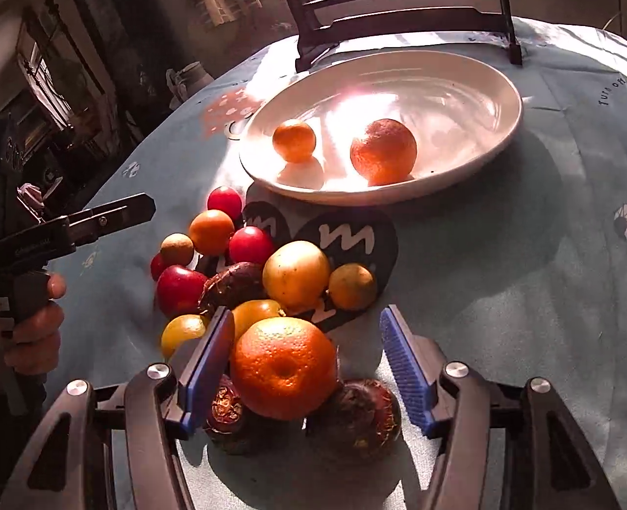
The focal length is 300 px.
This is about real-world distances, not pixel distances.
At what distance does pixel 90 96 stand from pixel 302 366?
258.4cm

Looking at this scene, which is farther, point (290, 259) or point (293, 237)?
point (293, 237)

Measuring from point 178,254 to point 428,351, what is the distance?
0.176 m

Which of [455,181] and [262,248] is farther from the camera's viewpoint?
[262,248]

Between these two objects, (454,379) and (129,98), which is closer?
(454,379)

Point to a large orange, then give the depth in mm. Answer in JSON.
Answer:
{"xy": [284, 366], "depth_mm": 109}

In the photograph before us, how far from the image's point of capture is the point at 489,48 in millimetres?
313

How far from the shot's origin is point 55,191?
8.414 feet

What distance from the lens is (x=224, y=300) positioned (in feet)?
0.515

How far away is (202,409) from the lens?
77mm

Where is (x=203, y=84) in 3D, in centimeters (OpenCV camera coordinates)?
(-40.1, -61.6, 91.7)

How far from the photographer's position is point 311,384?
109mm

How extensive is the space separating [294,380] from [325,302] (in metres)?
0.072

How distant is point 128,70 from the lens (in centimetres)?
127.4

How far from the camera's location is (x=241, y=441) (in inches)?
4.76

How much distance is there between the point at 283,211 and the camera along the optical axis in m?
0.229

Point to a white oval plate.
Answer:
[484, 141]

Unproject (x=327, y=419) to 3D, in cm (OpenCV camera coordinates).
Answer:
(0.6, 7.1, 11.6)

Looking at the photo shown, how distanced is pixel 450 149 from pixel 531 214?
0.082 meters
